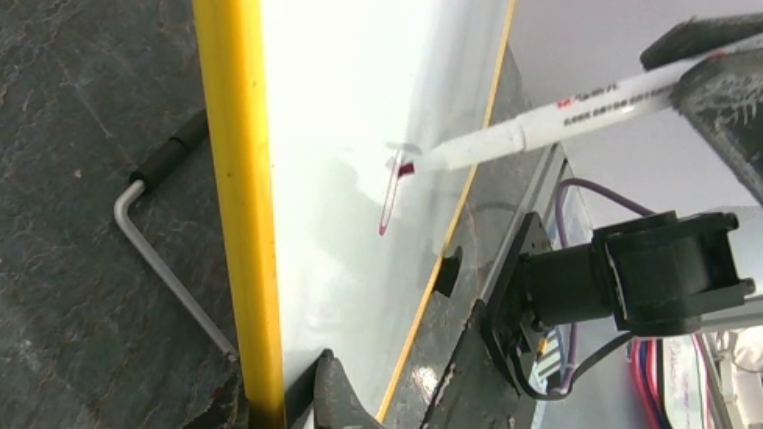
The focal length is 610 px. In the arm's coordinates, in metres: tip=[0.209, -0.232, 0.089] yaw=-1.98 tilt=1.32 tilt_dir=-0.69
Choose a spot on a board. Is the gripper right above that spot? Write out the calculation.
Board: pixel (353, 35)
Going straight down, the gripper lands at: (99, 410)
Offset right in the image ≈ -0.038 m (measured in the arm's xy plane; from this camera angle, the point appears right of the landing spot)
Offset up in the image ≈ 0.045 m
Image right, in the arm's axes = (cos(yaw), sin(yaw)) = (cos(-1.98), sin(-1.98)) = (-0.398, -0.917)
Image up, in the arm's axes = (-sin(yaw), cos(yaw)) = (0.917, -0.398)
Move = offset right × image right + offset up × image up = -0.038 × (-0.398, -0.917) + 0.045 × (0.917, -0.398) = (0.056, 0.017) m
New position = tip + move = (0.209, -0.232) + (0.056, 0.017) = (0.265, -0.215) m
Length of the move = √(0.056² + 0.017²) = 0.059 m
Lined up (within 0.02 m)? 0.059 ≥ 0.02, so no
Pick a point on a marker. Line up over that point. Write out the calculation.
Marker: pixel (645, 94)
Going straight down, the gripper lands at: (99, 410)
Offset right in the image ≈ 0.046 m
Offset up in the image ≈ 0.065 m
Image right, in the arm's axes = (cos(yaw), sin(yaw)) = (cos(-1.98), sin(-1.98)) = (-0.398, -0.917)
Image up, in the arm's axes = (-sin(yaw), cos(yaw)) = (0.917, -0.398)
Move = offset right × image right + offset up × image up = 0.046 × (-0.398, -0.917) + 0.065 × (0.917, -0.398) = (0.041, -0.068) m
New position = tip + move = (0.209, -0.232) + (0.041, -0.068) = (0.250, -0.300) m
Length of the move = √(0.041² + (-0.068)²) = 0.079 m
Already lined up (within 0.02 m)? 0.079 ≥ 0.02, so no
